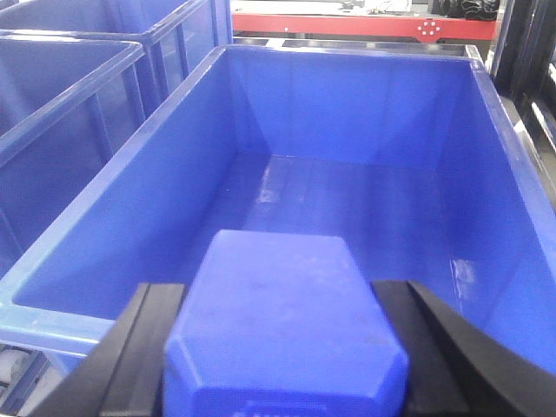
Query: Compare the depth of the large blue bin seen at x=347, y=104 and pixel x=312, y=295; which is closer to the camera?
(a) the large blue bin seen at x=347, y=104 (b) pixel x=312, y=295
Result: (b) pixel x=312, y=295
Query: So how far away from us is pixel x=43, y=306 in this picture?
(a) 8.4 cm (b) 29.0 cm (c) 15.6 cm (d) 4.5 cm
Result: (b) 29.0 cm
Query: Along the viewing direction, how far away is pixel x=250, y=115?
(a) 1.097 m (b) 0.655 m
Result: (b) 0.655 m
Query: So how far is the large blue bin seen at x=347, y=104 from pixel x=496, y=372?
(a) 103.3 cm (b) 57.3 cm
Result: (b) 57.3 cm
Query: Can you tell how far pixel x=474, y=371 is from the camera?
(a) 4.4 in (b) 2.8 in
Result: (b) 2.8 in
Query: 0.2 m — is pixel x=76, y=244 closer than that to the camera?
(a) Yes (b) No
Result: (b) No
